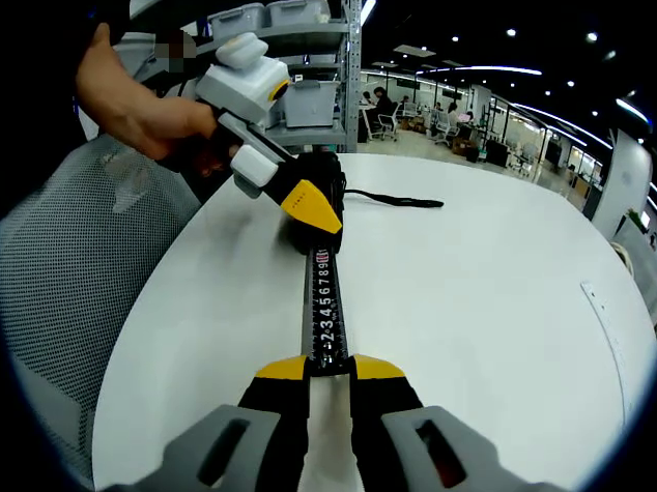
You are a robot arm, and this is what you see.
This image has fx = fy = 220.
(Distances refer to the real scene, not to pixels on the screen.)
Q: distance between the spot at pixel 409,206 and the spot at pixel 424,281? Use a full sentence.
From the spot at pixel 409,206 to the spot at pixel 424,281 it is 14.4 cm.
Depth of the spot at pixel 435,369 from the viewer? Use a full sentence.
The z-distance from the camera to the spot at pixel 435,369 is 11.9 cm.
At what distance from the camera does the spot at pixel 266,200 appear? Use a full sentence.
Measured from the camera, the spot at pixel 266,200 is 30.6 cm away.
